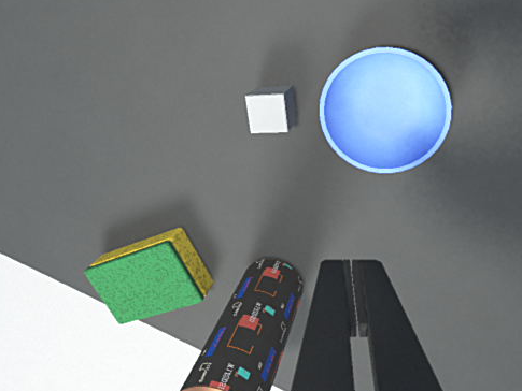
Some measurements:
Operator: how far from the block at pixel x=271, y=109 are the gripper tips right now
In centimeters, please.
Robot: 18.1 centimeters.
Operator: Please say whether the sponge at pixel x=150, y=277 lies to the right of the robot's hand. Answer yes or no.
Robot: No.
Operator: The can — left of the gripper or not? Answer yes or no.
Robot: Yes.
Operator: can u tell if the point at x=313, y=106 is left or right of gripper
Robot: Left.
